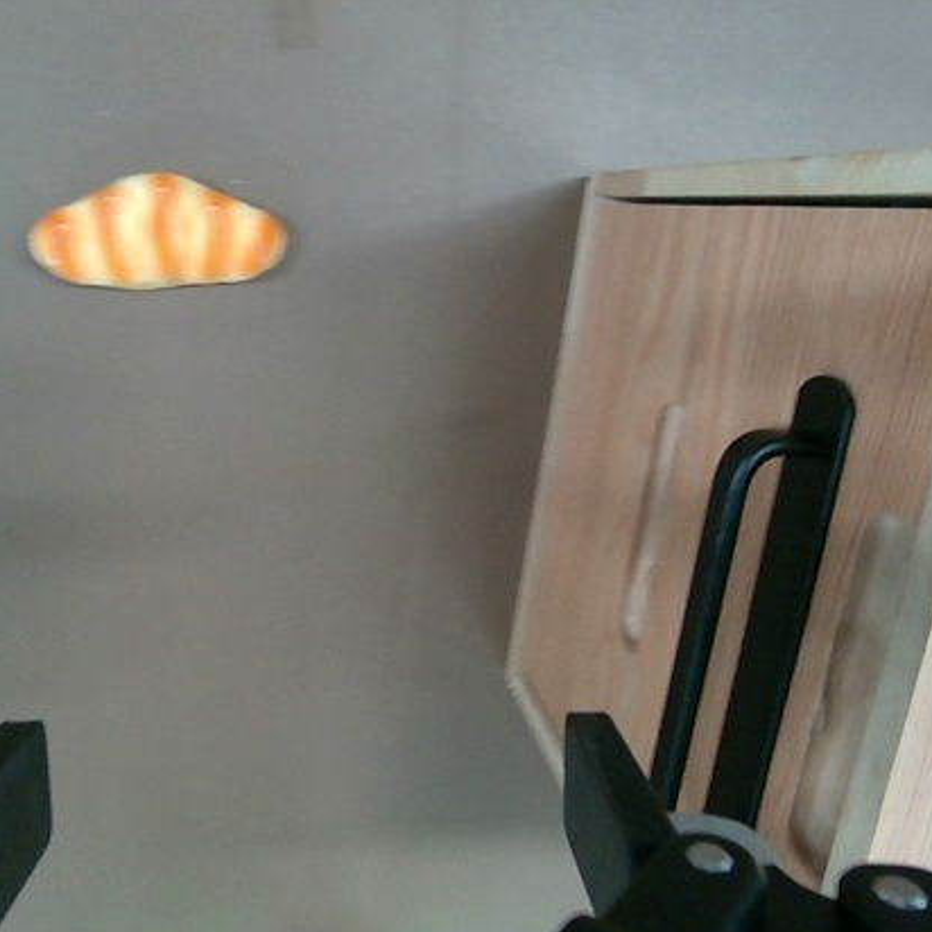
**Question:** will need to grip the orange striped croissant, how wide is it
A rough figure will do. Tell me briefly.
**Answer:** I'd estimate 6 cm.

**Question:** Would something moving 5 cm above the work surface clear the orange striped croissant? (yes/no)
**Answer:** Yes.

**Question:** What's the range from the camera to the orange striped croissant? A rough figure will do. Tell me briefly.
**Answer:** Looks like 47 cm.

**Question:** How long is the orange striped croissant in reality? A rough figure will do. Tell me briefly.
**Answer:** Somewhere around 14 cm.

